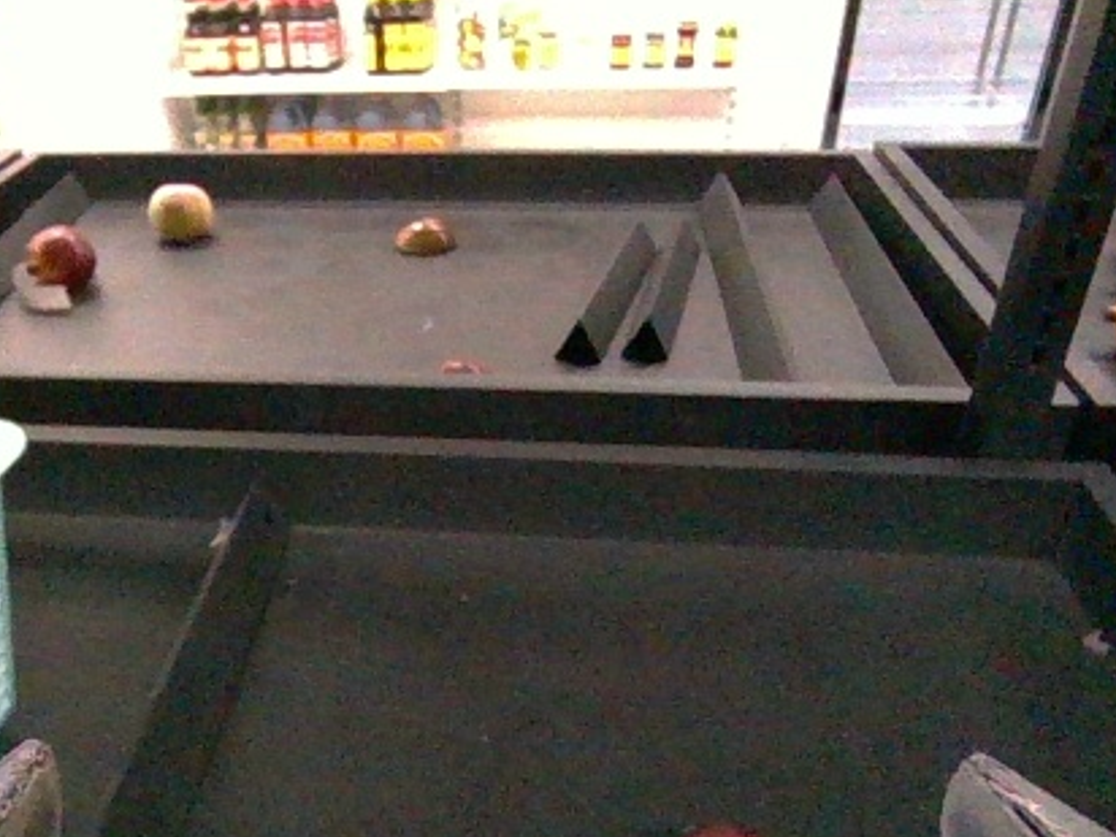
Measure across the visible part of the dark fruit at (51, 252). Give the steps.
Real size ≈ 7.9 cm
Edges: (28, 244), (94, 268)
Apparent size = sqrt((94 - 28)^2 + (268 - 244)^2) = 70 px
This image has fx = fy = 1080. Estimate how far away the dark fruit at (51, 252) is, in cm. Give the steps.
Distance from the camera = focal length * real size / apparent size = 1080 * 7.9 / 70 = 121.9 cm
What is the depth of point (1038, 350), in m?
0.773
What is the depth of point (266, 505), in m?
0.853
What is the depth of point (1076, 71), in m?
0.671
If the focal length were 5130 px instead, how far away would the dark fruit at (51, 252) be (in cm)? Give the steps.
Distance from the camera = focal length * real size / apparent size = 5130 * 7.9 / 70 = 579.0 cm
